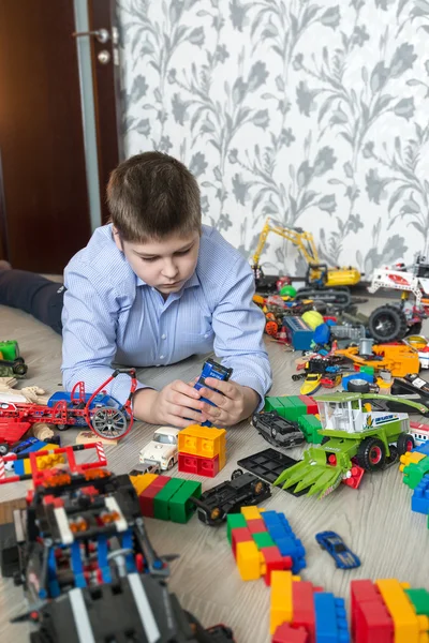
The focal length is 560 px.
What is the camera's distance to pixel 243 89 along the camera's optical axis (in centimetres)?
257

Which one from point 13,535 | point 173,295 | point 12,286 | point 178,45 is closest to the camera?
point 13,535

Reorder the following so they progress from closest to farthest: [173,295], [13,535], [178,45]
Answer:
1. [13,535]
2. [173,295]
3. [178,45]

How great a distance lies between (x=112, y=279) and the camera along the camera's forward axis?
1.24m

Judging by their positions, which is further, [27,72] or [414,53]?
[27,72]

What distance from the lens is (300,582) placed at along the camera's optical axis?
0.68m

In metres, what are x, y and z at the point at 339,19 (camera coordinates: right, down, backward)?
(0.53, -1.27, -2.35)

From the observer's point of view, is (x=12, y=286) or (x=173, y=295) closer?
(x=173, y=295)

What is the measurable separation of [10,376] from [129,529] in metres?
0.99

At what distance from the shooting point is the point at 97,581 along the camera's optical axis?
56 cm

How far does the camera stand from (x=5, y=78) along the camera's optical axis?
289 cm

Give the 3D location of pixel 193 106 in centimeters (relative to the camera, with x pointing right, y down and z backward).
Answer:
(-10, -104, -268)

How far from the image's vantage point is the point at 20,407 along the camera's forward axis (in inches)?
44.0

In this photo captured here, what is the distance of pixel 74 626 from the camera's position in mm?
514

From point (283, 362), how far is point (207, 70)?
1636mm

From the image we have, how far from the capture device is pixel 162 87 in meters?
2.72

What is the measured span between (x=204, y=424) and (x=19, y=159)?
2424mm

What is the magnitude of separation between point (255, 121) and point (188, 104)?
0.36 metres

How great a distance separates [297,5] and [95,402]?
6.78ft

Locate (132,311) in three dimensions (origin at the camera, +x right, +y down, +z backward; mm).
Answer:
(-193, -24, -1309)

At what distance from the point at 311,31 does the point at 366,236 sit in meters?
0.91

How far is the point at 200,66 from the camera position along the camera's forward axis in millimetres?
2619

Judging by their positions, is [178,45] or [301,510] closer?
[301,510]
